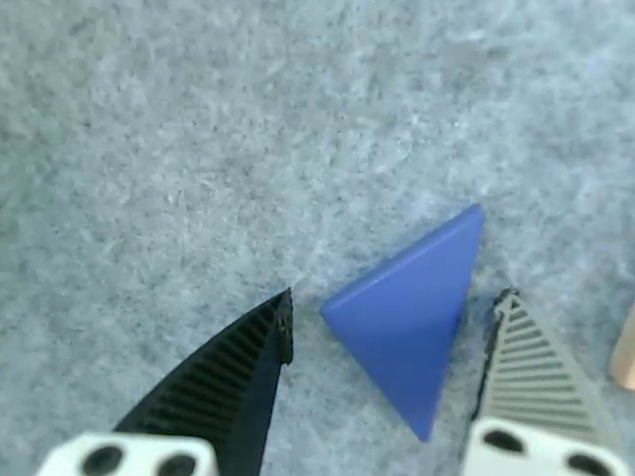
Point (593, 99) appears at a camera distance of 99 millimeters.
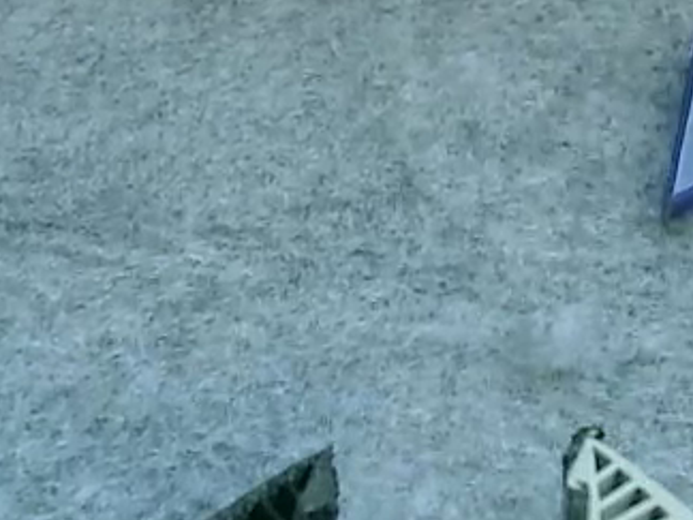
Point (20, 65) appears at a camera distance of 254 millimeters.
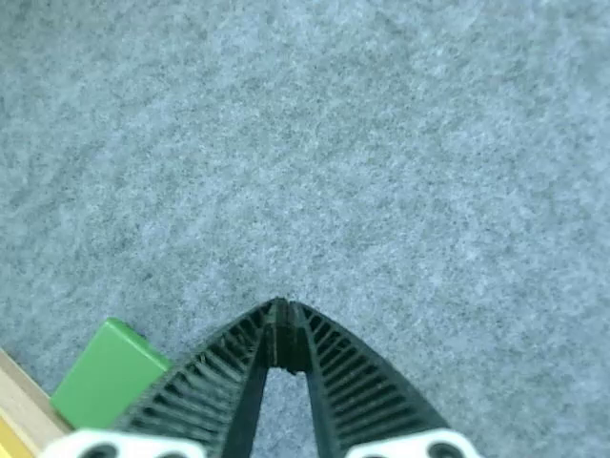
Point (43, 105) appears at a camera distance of 198 millimeters.
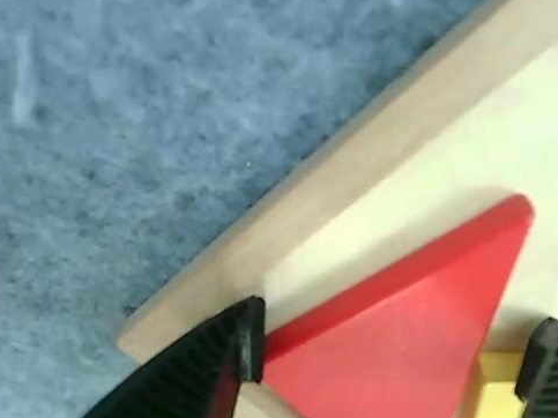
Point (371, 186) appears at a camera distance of 91 millimeters.
